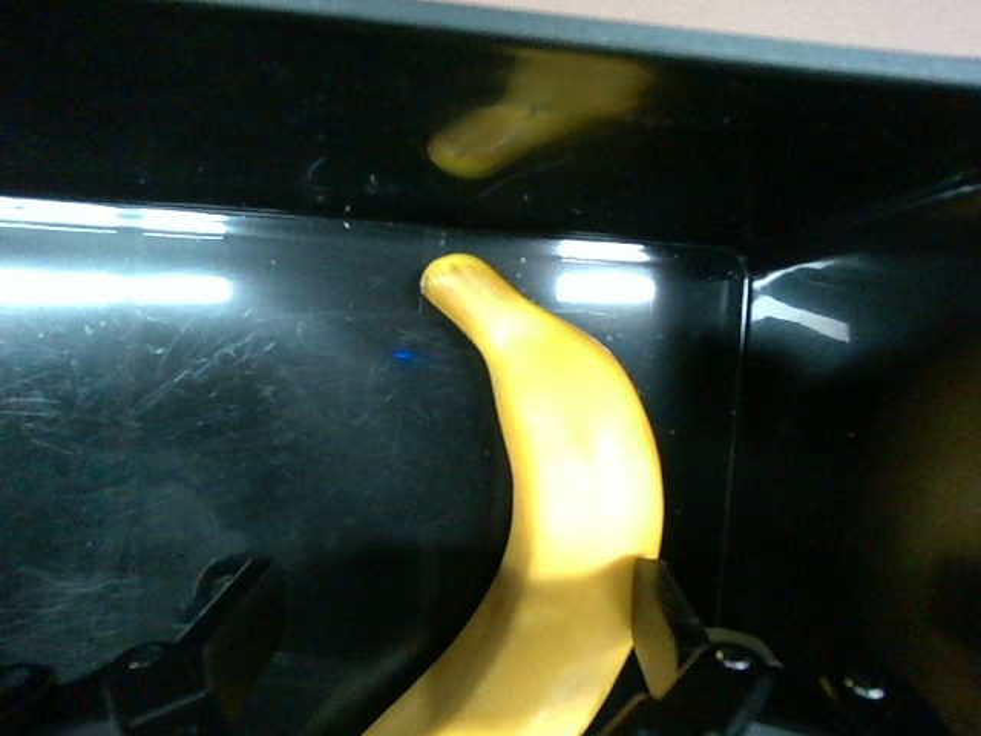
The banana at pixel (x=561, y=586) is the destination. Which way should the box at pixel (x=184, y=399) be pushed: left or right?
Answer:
Right.
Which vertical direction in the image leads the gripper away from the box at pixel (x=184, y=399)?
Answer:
Down.
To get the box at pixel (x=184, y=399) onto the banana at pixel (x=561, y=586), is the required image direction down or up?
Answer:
Down.
